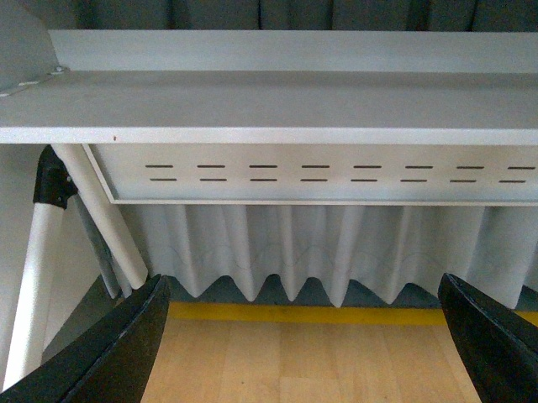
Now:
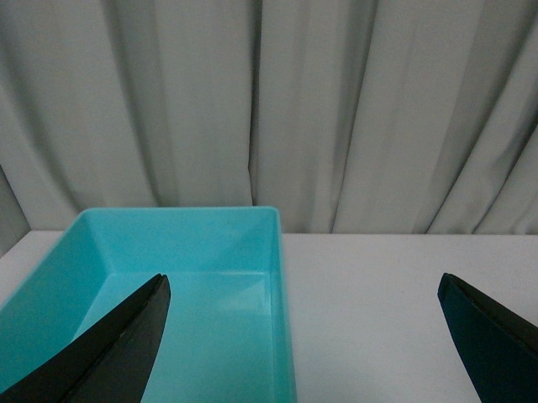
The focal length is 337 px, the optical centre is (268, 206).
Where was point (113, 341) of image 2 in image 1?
on the gripper
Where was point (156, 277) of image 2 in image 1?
on the gripper
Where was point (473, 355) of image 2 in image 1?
on the gripper
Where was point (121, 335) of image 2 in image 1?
on the gripper
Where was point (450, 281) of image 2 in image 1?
on the gripper
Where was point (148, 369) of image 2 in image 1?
on the gripper
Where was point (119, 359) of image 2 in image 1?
on the gripper
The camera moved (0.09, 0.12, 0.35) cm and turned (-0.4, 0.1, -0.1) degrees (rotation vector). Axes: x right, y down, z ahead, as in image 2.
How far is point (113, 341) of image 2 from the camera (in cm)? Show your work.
In image 1: it moves with the camera, so can't triangulate
Depth ~ 7.1 cm
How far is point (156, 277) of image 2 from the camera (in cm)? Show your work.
In image 1: it moves with the camera, so can't triangulate
Depth ~ 9.4 cm
